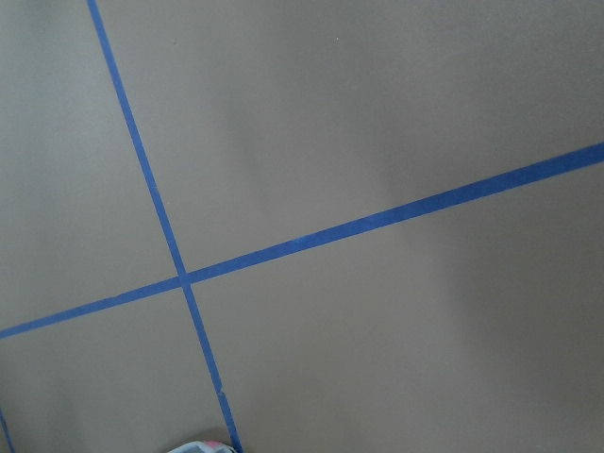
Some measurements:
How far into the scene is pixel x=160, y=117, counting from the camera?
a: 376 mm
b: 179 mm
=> a: 376 mm
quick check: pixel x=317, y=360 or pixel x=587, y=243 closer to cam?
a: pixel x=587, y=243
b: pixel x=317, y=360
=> a: pixel x=587, y=243
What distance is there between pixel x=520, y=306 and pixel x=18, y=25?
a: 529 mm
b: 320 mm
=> a: 529 mm
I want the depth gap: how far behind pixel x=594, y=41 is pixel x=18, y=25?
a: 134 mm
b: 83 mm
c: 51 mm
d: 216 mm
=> d: 216 mm
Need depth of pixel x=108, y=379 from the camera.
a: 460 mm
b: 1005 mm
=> a: 460 mm
